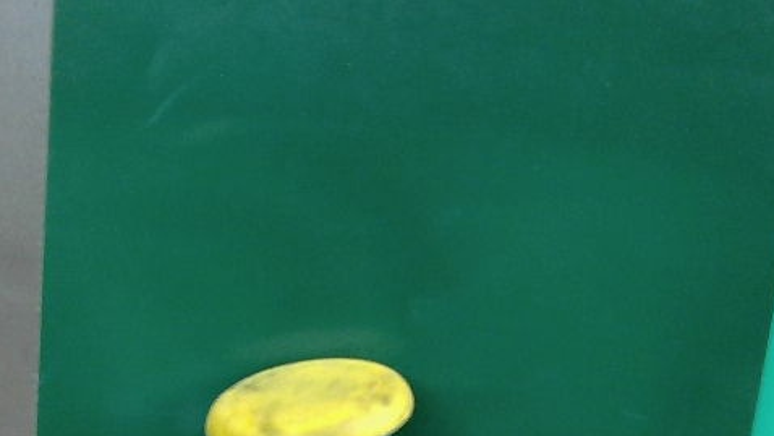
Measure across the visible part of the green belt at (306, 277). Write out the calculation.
Physical size ≈ 14.5 cm
Edge pixels: (45, 271), (772, 290)
Size in pixels = √((772 − 45)² + (290 − 271)²) = 727 px
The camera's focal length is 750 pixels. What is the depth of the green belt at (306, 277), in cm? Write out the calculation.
Distance from the camera = focal length × physical size ÷ size in pixels = 750 × 14.5 ÷ 727 = 15.0 cm
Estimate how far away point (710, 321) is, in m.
0.15
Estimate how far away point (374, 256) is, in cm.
14.8
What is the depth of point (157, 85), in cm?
14.4
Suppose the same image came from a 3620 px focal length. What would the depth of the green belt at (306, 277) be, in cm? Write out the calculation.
Distance from the camera = focal length × physical size ÷ size in pixels = 3620 × 14.5 ÷ 727 = 72.2 cm
